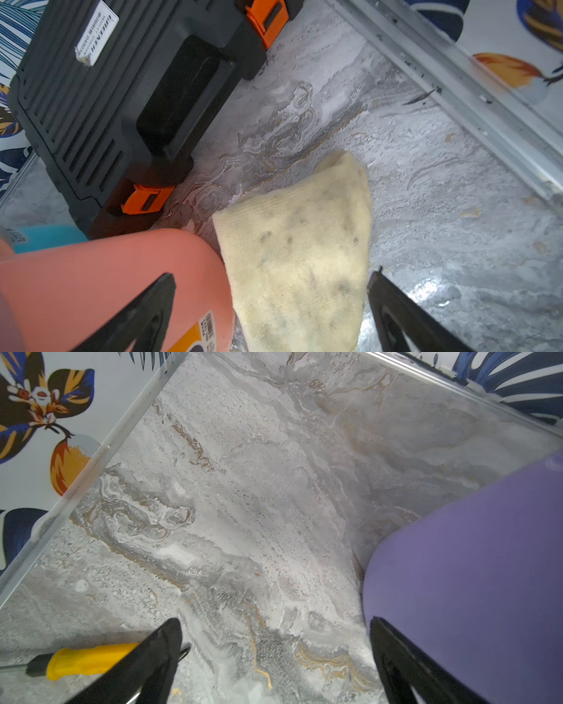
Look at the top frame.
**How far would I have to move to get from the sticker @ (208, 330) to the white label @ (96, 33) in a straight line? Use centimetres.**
around 28.6 centimetres

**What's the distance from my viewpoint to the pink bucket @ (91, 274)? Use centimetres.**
around 12.2 centimetres

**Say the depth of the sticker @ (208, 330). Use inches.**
around 6.5 inches

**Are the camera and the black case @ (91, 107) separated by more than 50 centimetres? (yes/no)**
no

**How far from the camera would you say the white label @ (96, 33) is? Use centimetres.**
around 19.9 centimetres

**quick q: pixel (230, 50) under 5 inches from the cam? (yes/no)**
no

